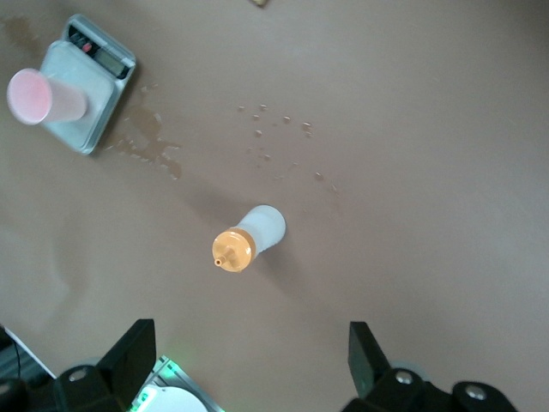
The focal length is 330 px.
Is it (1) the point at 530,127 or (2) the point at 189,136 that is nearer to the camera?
(1) the point at 530,127

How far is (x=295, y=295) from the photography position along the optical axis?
581 mm

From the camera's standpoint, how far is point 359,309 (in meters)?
0.557

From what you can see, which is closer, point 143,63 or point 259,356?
point 143,63

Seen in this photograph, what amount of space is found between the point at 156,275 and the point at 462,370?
562mm

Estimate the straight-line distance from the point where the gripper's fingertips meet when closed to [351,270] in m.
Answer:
0.411

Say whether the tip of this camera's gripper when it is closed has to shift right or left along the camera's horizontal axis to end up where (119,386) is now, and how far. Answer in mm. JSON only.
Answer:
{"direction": "left", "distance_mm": 44}

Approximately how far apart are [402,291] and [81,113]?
2.034 feet

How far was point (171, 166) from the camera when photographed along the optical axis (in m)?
0.597

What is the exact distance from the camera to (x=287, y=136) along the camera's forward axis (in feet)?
1.765

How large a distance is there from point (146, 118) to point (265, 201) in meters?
0.263

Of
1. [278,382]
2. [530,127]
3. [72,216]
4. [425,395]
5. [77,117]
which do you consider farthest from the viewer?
[72,216]

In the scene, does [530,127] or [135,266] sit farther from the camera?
[135,266]

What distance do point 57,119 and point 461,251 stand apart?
0.671 m

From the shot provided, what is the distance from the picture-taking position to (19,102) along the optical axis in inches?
19.81

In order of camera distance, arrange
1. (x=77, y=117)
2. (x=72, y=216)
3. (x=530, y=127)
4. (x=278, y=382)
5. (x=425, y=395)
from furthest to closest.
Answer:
(x=72, y=216) > (x=278, y=382) > (x=77, y=117) > (x=530, y=127) > (x=425, y=395)

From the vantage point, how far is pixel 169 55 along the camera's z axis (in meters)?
0.563

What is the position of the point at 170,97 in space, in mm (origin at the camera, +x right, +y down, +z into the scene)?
(-185, -191, 576)

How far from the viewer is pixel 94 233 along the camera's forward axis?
66.2 cm

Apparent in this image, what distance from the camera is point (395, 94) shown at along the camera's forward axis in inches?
19.28

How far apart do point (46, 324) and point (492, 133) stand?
938mm

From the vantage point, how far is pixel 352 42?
49.2 cm

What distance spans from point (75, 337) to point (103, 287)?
0.152m

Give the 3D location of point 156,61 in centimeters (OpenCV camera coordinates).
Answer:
(-20.8, -25.3, 57.1)

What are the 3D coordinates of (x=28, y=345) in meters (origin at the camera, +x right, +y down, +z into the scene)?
(-0.572, 0.319, 0.760)

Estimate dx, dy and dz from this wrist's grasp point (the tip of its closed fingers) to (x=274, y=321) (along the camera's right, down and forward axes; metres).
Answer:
(0.006, 0.146, 0.435)

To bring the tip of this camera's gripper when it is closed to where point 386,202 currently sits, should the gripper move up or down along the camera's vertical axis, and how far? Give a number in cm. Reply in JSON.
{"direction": "up", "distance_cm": 6.7}
